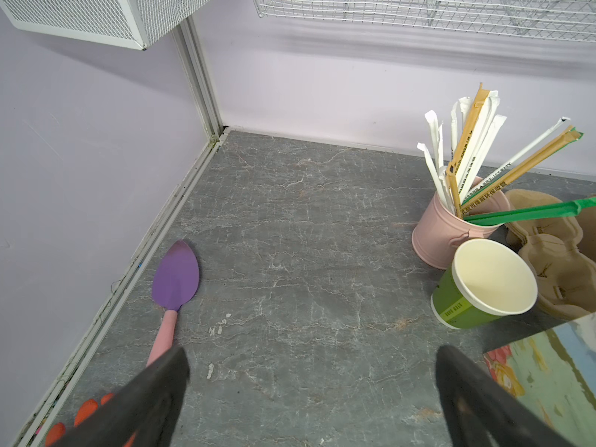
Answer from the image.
The horizontal offset in the image from the tool tip to the green paper cup located at (486, 287) is 250 millimetres right.
In the photo, the pink cup located at (441, 231) is found to the right of the gripper.
Straight-line range from the fingertips to the purple spatula located at (176, 280): 371 millimetres.
